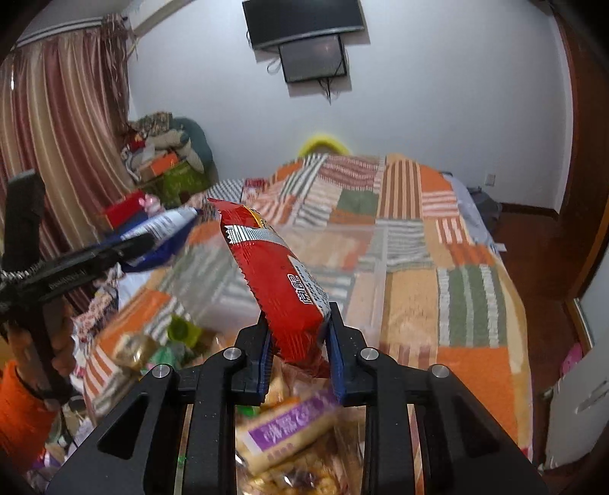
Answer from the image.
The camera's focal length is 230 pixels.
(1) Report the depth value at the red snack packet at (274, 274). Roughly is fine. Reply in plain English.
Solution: Seen from the camera, the red snack packet at (274, 274) lies at a depth of 4 inches.
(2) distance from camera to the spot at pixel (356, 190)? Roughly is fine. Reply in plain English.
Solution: From where the picture was taken, the spot at pixel (356, 190) is about 26 inches away.
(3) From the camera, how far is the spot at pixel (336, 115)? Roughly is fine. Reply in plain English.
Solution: The depth of the spot at pixel (336, 115) is 53 inches.
